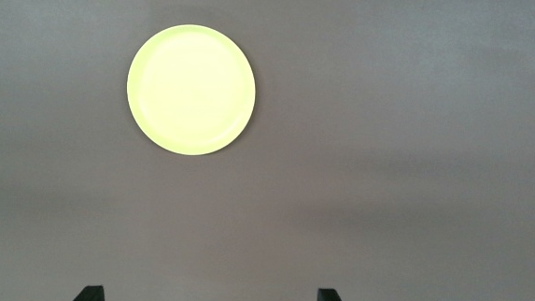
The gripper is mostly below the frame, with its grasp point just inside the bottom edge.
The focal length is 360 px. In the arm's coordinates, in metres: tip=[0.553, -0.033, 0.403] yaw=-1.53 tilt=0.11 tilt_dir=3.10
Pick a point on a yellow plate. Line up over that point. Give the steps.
Yellow plate: at (191, 80)
Going straight down, the gripper lands at: (231, 145)
Offset right in the image ~ -0.056 m
Offset up in the image ~ 0.096 m
Image right, in the arm's axes = (cos(yaw), sin(yaw)) = (cos(-1.53), sin(-1.53)) = (0.041, -0.999)
Image up, in the arm's axes = (-sin(yaw), cos(yaw)) = (0.999, 0.041)
Move = offset right * image right + offset up * image up = -0.056 * (0.041, -0.999) + 0.096 * (0.999, 0.041) = (0.094, 0.060) m
Goal = tip + move = (0.553, -0.033) + (0.094, 0.060) = (0.647, 0.027) m
Distance to move = sqrt(0.094**2 + 0.060**2) = 0.112 m
Lined up already (within 0.02 m)? 0.112 >= 0.02, so no
